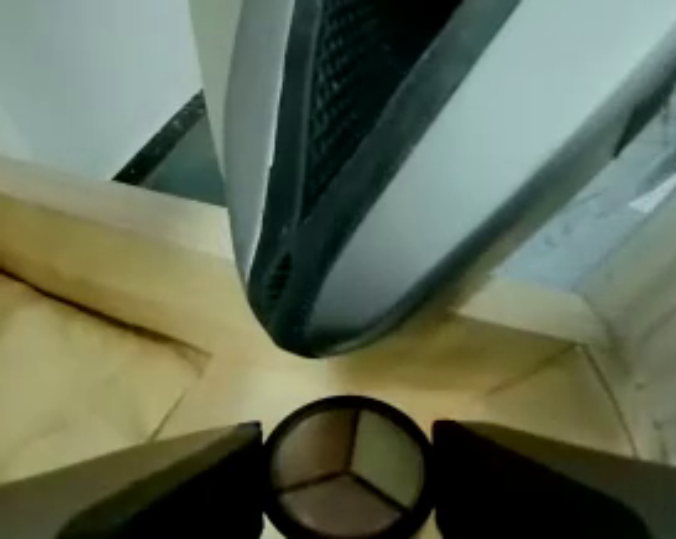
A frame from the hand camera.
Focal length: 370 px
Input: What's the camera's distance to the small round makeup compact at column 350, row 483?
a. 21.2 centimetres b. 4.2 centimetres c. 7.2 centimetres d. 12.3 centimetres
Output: c
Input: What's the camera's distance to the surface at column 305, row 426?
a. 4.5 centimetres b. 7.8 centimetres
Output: b
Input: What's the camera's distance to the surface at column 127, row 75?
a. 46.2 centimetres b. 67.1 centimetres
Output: b
